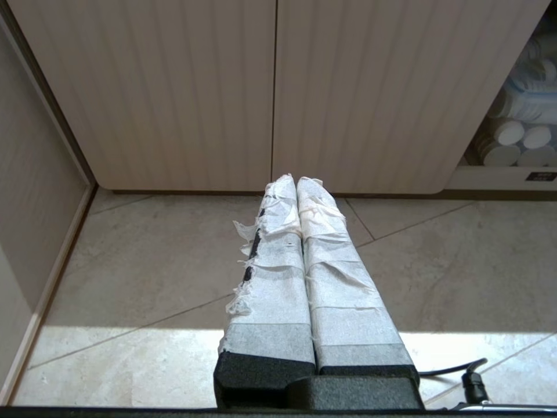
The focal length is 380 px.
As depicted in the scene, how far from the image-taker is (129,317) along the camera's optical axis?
2.491 feet

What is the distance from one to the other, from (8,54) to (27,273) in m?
0.401

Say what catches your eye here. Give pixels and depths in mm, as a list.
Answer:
- grey stone floor tiles [473, 261]: 884 mm

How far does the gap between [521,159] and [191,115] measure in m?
0.784

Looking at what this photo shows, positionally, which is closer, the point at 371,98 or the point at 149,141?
the point at 371,98

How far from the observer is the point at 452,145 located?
2.696 ft

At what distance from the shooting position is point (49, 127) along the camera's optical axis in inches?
30.73

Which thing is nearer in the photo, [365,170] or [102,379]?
[102,379]

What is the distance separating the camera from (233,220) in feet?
3.070

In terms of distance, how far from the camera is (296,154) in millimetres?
835

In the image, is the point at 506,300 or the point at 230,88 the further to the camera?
the point at 506,300

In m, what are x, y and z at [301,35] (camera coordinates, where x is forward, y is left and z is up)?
(0.628, -0.038, 0.284)

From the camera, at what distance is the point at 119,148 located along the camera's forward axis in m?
0.823

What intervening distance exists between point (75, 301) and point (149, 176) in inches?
12.52

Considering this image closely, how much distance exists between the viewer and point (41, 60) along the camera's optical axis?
661 mm

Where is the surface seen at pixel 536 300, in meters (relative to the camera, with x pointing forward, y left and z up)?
(0.826, -0.555, -0.197)

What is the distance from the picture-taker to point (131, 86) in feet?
2.297

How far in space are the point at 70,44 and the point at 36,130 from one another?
205 millimetres
